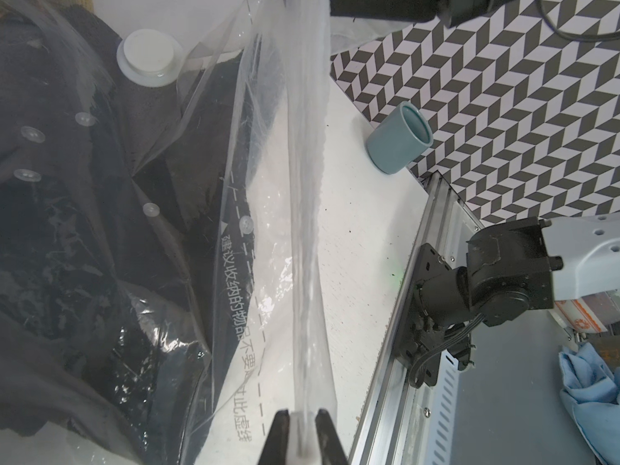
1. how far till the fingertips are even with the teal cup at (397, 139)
About 37.7 cm
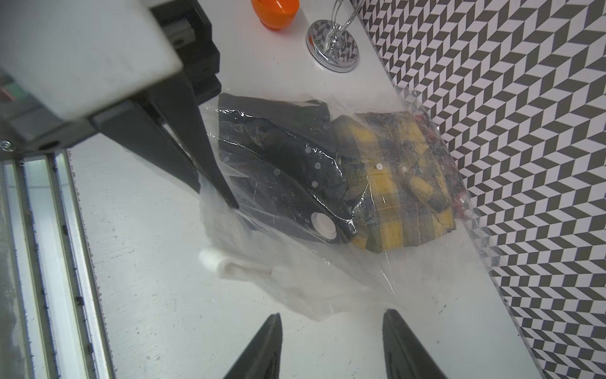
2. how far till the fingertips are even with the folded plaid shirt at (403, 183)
About 31.6 cm
